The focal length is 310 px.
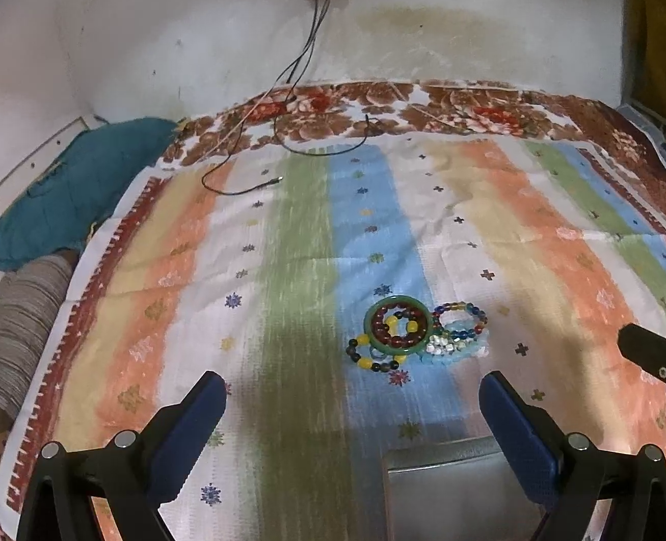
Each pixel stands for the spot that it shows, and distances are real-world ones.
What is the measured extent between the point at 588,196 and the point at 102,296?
97.8 centimetres

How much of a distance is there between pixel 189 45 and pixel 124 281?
0.804 m

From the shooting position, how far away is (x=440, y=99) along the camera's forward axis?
79.1cm

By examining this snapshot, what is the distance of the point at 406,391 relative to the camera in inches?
11.28

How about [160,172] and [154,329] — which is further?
[160,172]

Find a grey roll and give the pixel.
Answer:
[9, 339]

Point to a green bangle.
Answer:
(400, 328)

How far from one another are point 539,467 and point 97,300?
0.593 metres

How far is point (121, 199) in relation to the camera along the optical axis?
0.636 meters

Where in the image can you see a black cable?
(244, 191)

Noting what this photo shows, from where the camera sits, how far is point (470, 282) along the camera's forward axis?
0.368 m

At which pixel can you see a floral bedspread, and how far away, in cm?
(448, 105), 77.8 cm

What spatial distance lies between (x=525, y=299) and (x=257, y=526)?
0.388 meters

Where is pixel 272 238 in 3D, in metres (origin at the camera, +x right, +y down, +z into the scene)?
(-0.093, -0.049, 0.475)

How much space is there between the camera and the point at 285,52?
79.1 cm

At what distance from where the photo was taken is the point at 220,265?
17.55 inches

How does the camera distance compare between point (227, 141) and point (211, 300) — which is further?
point (227, 141)

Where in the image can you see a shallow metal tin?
(454,498)

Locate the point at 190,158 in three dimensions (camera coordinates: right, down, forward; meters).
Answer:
(-0.390, -0.308, 0.757)

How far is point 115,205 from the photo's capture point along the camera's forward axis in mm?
620

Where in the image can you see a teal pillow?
[72,191]

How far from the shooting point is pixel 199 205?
57.8 centimetres

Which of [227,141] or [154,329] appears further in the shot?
[227,141]
